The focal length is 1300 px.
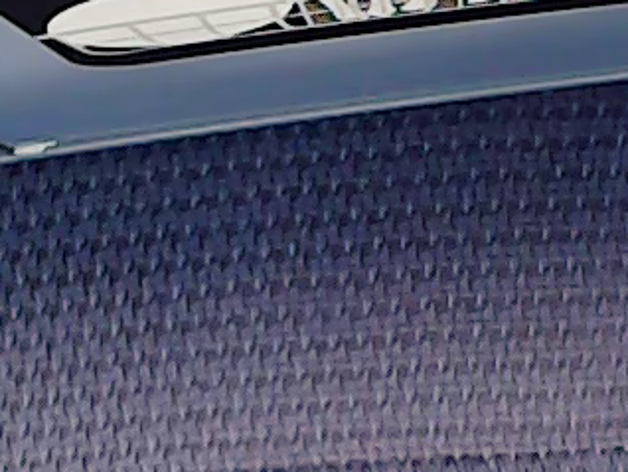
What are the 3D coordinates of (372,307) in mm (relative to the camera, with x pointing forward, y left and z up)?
(345, -15, -19)

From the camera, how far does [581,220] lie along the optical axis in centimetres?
33.9

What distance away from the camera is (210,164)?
13.60 inches

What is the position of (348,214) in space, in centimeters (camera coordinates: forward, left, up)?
(34.3, -0.9, 0.6)

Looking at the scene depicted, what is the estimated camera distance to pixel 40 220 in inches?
13.75

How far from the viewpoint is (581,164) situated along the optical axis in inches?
13.31

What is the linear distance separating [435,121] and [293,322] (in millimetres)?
65

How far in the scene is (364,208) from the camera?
34.3 centimetres

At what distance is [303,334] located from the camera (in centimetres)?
34.7

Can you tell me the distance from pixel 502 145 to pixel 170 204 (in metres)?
0.089

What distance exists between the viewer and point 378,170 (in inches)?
13.46

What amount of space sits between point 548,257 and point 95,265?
0.394ft

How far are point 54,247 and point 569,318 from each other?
0.139m

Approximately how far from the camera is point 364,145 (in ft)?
1.122

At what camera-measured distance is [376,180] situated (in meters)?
0.342

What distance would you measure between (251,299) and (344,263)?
26 millimetres

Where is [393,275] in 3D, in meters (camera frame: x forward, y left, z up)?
(0.344, -0.021, -0.010)
